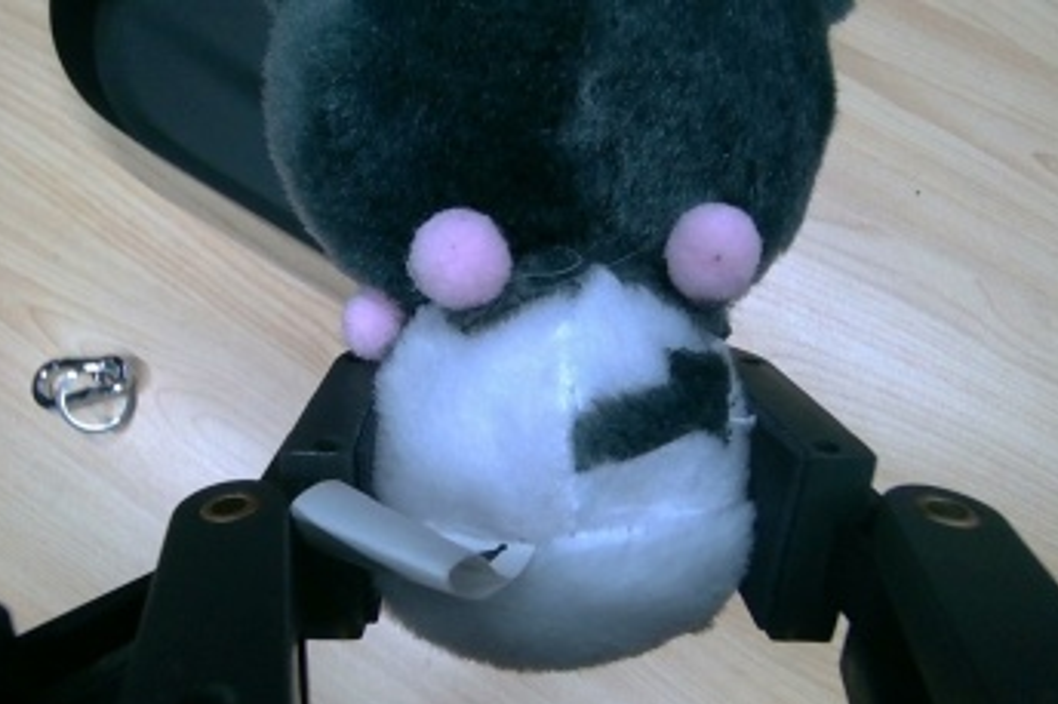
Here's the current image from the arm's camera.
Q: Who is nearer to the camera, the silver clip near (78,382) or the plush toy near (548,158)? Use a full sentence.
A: Of the silver clip near (78,382) and the plush toy near (548,158), nearest the camera position is the plush toy.
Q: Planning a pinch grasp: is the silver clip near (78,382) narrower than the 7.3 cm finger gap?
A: Yes.
